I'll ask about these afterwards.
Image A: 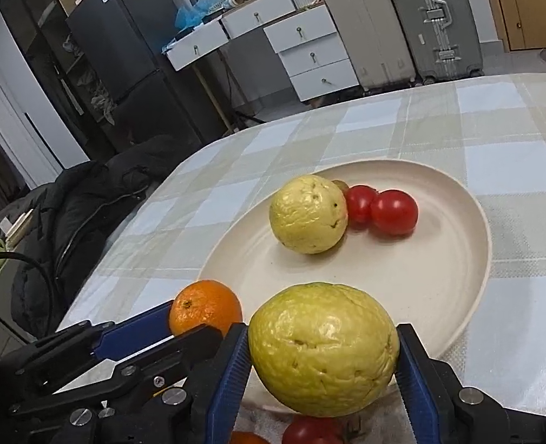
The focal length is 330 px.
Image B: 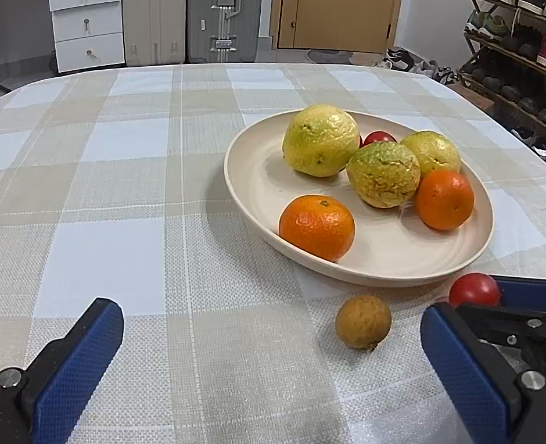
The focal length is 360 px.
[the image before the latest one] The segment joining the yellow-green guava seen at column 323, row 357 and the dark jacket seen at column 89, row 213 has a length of 849 millimetres.
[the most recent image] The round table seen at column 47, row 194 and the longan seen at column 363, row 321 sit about 276 millimetres from each other.
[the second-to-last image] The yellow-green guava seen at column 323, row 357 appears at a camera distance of 93 millimetres.
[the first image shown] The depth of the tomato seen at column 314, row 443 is 126 millimetres.
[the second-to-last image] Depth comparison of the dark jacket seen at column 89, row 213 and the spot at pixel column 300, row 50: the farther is the spot at pixel column 300, row 50.
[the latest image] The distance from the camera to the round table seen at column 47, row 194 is 274 millimetres.
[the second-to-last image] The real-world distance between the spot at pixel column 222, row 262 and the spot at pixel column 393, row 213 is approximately 139 millimetres.
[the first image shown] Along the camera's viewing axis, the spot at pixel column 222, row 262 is 267 millimetres out.
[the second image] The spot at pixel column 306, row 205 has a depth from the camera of 226 millimetres.
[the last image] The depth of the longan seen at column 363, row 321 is 182 millimetres.
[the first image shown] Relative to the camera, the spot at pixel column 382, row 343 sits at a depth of 96 millimetres.
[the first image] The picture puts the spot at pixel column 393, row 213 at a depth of 214 millimetres.
